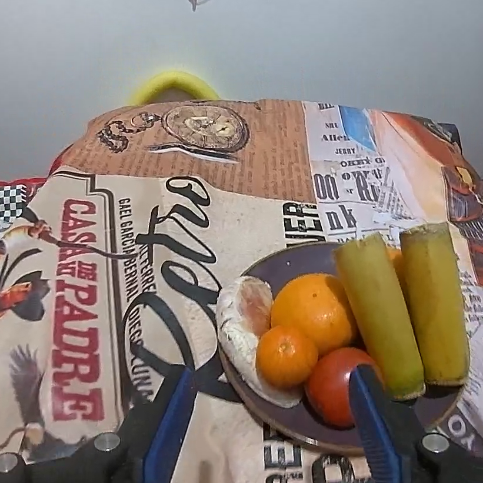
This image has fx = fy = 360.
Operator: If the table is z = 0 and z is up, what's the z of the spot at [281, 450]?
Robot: 0.000m
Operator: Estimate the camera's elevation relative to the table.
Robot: 0.221m
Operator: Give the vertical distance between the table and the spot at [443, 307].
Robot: 0.072m
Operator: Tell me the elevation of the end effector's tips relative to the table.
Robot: 0.106m
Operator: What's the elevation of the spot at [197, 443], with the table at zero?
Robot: 0.000m
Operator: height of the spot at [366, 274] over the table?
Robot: 0.082m
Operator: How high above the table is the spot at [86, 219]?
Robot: 0.017m
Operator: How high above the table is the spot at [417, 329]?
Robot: 0.051m
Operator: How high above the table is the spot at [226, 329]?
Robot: 0.035m
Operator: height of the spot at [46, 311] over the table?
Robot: 0.025m
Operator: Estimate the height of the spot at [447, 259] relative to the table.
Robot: 0.095m
